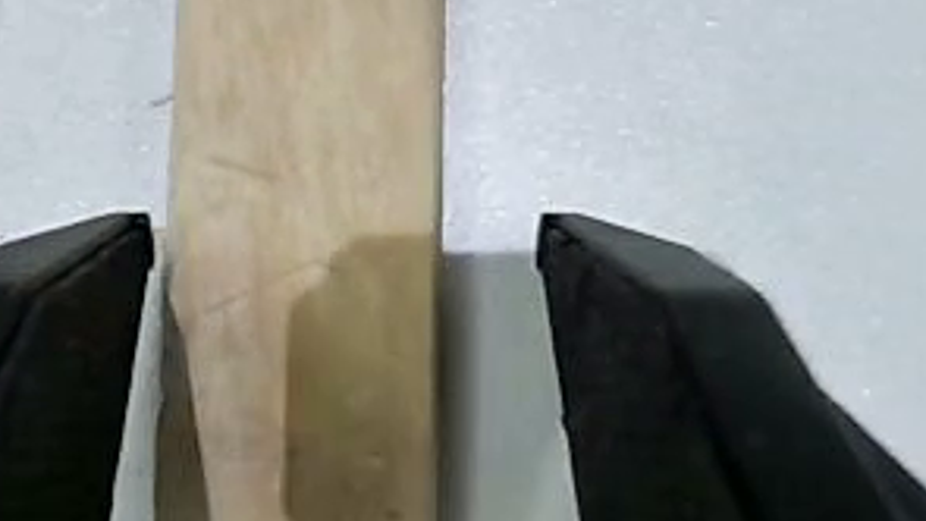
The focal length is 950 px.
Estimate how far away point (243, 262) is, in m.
0.096
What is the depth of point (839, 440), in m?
0.062
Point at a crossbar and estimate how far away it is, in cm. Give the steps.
Pixel: (309, 4)
Edges: (174, 88), (441, 89)
Span in pixels = √((441 - 174)² + (89 - 88)²) = 267 px
True span ≈ 2.7 cm
Distance = focal length · true span / span in pixels = 950 · 2.7 / 267 = 9.6 cm
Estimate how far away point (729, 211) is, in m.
0.108
